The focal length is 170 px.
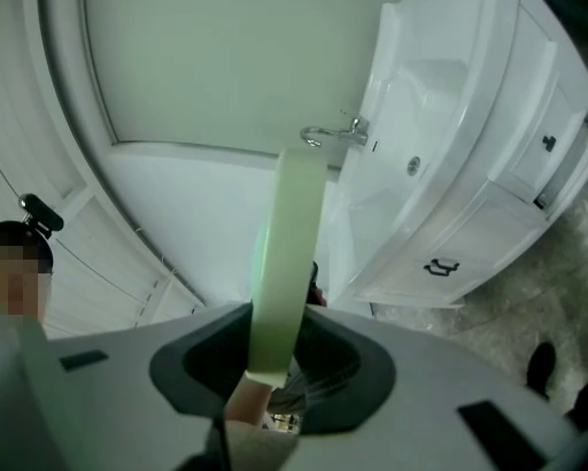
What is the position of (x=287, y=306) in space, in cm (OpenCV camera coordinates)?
(-0.3, 3.7, 8.9)

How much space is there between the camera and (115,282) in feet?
4.78

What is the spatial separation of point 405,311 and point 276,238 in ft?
5.22

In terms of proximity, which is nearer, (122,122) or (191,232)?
(122,122)

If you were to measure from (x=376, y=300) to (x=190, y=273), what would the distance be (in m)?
2.67

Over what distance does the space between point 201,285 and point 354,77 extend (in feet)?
10.97

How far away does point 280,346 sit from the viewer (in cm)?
9.1

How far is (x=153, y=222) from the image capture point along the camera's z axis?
1.43 meters

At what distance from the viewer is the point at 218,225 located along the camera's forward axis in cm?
127.2

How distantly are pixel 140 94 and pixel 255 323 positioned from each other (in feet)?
4.53

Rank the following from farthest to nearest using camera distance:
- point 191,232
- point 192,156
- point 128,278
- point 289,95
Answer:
point 128,278
point 191,232
point 192,156
point 289,95

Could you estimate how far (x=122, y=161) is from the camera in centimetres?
83.5

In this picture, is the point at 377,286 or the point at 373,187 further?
the point at 373,187

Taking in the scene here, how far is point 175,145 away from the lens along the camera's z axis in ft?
2.88

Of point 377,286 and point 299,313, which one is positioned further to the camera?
point 377,286

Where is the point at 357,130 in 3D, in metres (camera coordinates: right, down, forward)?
(0.250, -0.386, 0.569)

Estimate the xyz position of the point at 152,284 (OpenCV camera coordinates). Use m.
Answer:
(-2.231, 0.847, 2.198)

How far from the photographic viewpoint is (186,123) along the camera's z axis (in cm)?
78.2

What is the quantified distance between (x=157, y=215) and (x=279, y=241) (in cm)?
176.2

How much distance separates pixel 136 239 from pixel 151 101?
5.237ft

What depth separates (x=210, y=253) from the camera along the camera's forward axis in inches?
65.94

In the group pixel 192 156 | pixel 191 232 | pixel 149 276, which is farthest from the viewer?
pixel 149 276

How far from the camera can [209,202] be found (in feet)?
3.54
